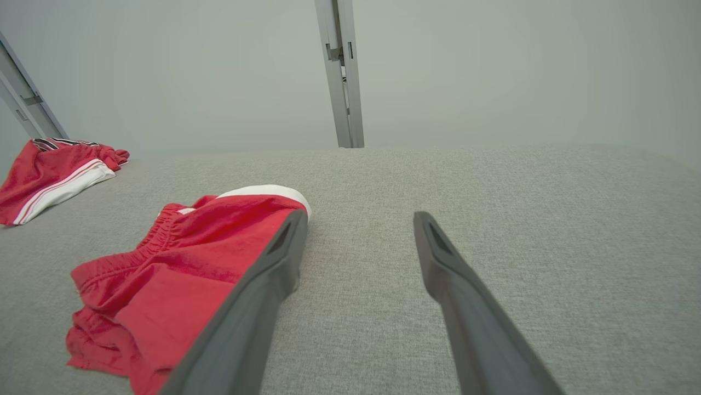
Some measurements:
Operator: Find the depth of the spot at pixel (454, 213). Use centimeters. No need to be exact. Don't use digits.
Robot: twenty-seven centimetres
Operator: Compare the depth of the spot at pixel (593, 205) and the spot at pixel (650, 265). Which is farther?
Robot: the spot at pixel (593, 205)
Operator: Compute the depth of the spot at pixel (219, 323) in camera coordinates. Use centimeters. No need to be exact. Don't use digits.
Robot: six centimetres
Operator: farther from camera: the spot at pixel (407, 289) or the spot at pixel (103, 103)?
Robot: the spot at pixel (103, 103)
Operator: how far is it the spot at pixel (281, 78) to the spot at pixel (454, 213)
Use centimeters. No need to be exact. Don't use digits.
Robot: sixty centimetres
Operator: Give the 3D distance separating the spot at pixel (219, 323) and the spot at pixel (407, 289). Use centimeters. No need to be exact. Don't use digits.
Robot: seventeen centimetres
Operator: How far is the spot at pixel (103, 103) from the spot at pixel (593, 205)? Use centimeters. No need to be exact. Don't use digits.
Robot: one hundred eighteen centimetres
Operator: At what distance from the camera does the spot at pixel (281, 78) appear? Use centimeters. No need to be exact. Don't use digits.
Robot: sixty-nine centimetres
